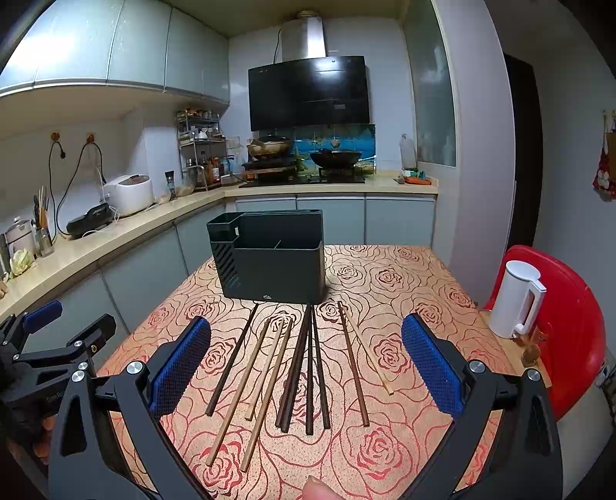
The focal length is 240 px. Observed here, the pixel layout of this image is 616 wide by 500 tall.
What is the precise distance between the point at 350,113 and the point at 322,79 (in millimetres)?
323

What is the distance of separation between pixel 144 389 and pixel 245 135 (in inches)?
76.93

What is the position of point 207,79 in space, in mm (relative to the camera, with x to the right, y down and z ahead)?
(-707, -1241, 1251)

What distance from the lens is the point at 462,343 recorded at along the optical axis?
29.7cm

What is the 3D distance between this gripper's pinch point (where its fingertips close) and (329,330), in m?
0.260

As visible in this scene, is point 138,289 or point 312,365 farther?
point 138,289

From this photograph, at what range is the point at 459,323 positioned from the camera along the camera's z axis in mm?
340

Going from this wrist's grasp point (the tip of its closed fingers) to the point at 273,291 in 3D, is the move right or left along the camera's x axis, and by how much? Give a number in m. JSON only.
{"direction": "left", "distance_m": 0.063}

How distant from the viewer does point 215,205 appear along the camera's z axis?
1.255 metres

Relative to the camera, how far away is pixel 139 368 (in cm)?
6.3

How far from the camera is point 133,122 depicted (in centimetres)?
100.4

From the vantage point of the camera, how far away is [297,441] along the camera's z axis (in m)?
0.198

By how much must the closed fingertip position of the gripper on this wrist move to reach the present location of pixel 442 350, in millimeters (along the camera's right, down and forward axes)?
(52, 2, -53)

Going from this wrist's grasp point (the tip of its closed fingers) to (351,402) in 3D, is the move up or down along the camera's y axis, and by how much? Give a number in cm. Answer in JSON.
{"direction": "down", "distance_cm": 14.6}

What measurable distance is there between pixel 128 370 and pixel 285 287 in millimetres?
380

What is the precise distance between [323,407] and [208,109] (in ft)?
6.373

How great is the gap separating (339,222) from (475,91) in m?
0.969

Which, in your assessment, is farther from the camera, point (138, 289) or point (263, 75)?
point (263, 75)

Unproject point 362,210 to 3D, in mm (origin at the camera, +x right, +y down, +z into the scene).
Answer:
(294, -216, 1205)

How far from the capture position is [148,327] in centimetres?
37.9

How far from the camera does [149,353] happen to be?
315 millimetres

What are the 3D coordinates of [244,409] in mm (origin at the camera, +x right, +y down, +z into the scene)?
(-75, 192, 238)

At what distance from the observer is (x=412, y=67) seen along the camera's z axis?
1163 mm

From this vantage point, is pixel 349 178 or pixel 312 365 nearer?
pixel 312 365

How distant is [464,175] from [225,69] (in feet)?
6.125

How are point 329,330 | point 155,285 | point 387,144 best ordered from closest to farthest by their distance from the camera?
point 329,330
point 155,285
point 387,144

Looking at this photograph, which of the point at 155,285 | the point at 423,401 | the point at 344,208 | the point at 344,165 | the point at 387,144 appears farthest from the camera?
the point at 387,144
